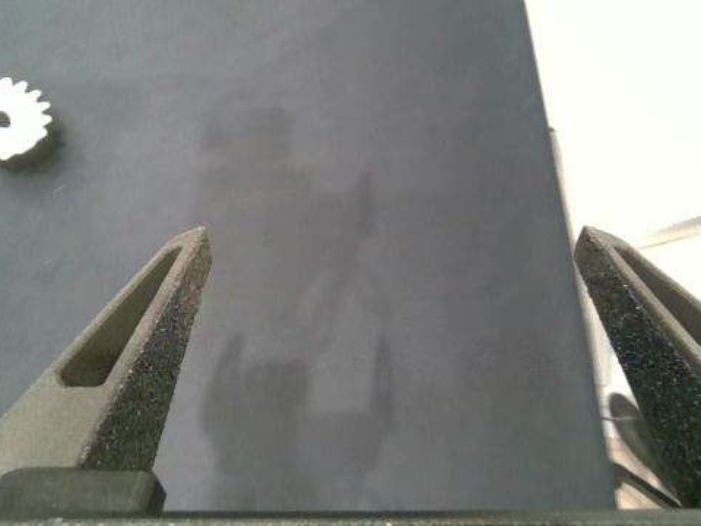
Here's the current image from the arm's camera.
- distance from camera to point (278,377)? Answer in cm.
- about 32 centimetres
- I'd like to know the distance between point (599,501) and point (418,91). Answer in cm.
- about 35 centimetres
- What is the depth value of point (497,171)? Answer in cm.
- about 39 centimetres
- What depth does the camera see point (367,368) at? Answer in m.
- about 0.34 metres
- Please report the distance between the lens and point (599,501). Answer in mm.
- about 352 millimetres
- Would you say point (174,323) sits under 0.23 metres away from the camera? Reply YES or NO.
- YES
